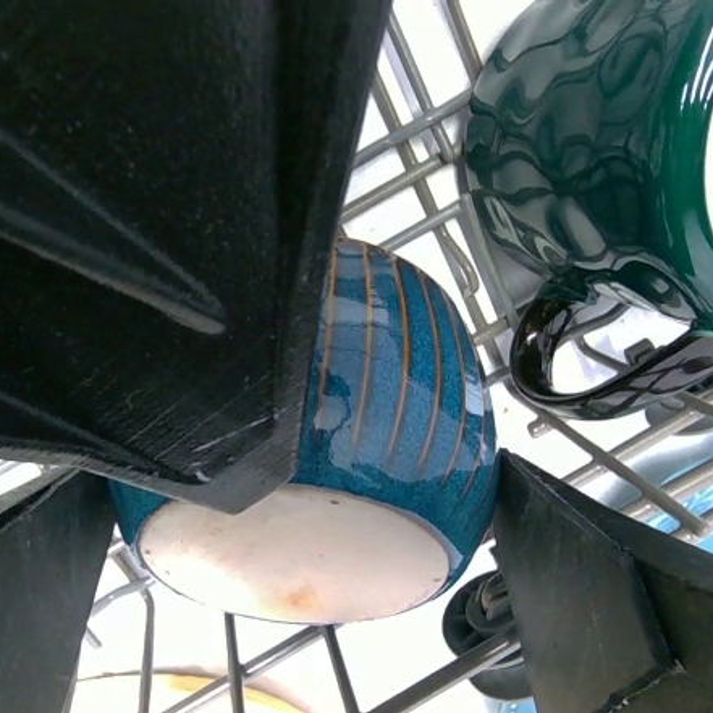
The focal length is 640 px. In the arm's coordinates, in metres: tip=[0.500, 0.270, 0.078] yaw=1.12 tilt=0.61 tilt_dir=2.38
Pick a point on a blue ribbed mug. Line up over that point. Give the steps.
Blue ribbed mug: at (379, 521)
Spot straight below the gripper: (302, 463)
Gap right in the image: about 0.008 m
Gap up in the image: about 0.005 m (as if seen from straight overhead; perspective puts the point's pixel below the landing spot)
Image right, in the arm's axes = (cos(yaw), sin(yaw)) = (cos(1.12), sin(1.12)) = (0.436, 0.900)
Image up, in the arm's axes = (-sin(yaw), cos(yaw)) = (-0.900, 0.436)
Move = gap right * image right + gap up * image up = 0.008 * (0.436, 0.900) + 0.005 * (-0.900, 0.436) = (-0.001, 0.009) m
Goal = tip + move = (0.500, 0.270) + (-0.001, 0.009) = (0.499, 0.279) m
Length of the move = sqrt((-0.001)^2 + 0.009^2) = 0.009 m
Lined up already (within 0.02 m)? 0.009 < 0.02, so yes
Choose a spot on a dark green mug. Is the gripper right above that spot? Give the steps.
Dark green mug: at (647, 136)
Spot straight below the gripper: (302, 463)
Gap right in the image: about 0.061 m
Gap up in the image: about 0.071 m
Image right, in the arm's axes = (cos(yaw), sin(yaw)) = (cos(1.12), sin(1.12)) = (0.436, 0.900)
Image up, in the arm's axes = (-sin(yaw), cos(yaw)) = (-0.900, 0.436)
Move = gap right * image right + gap up * image up = 0.061 * (0.436, 0.900) + 0.071 * (-0.900, 0.436) = (-0.037, 0.086) m
Goal = tip + move = (0.500, 0.270) + (-0.037, 0.086) = (0.463, 0.356) m
Length of the move = sqrt((-0.037)^2 + 0.086^2) = 0.094 m
Lined up (within 0.02 m)? 0.094 >= 0.02, so no
